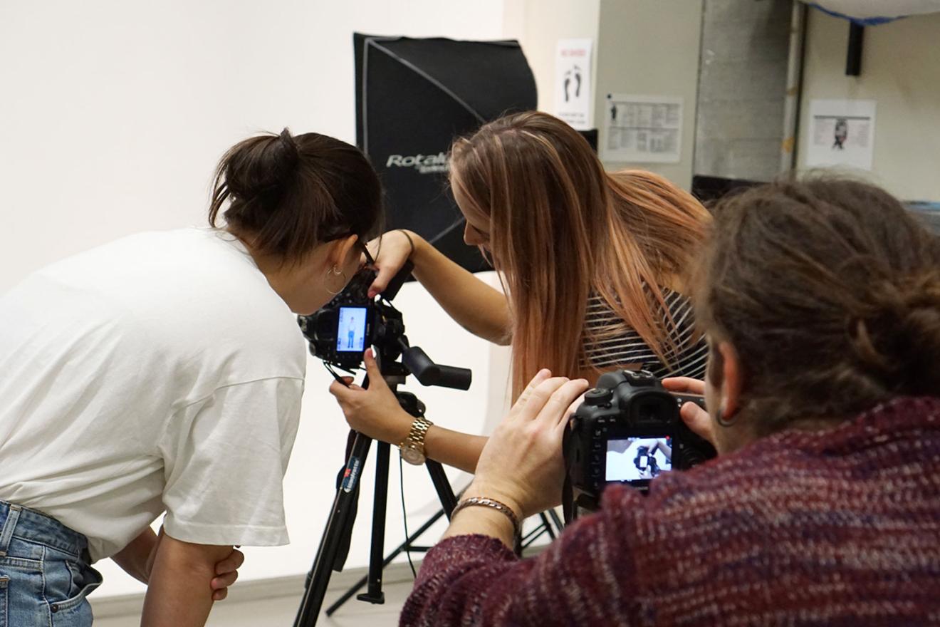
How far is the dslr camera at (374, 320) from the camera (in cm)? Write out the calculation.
Opposite edges: (298, 318), (469, 386)
True span ≈ 31.9 cm
Apparent span = √((469 - 298)² + (386 - 318)²) = 184 px
Focal length ≈ 990 px
Depth = focal length × true span / apparent span = 990 × 31.9 / 184 = 171.6 cm
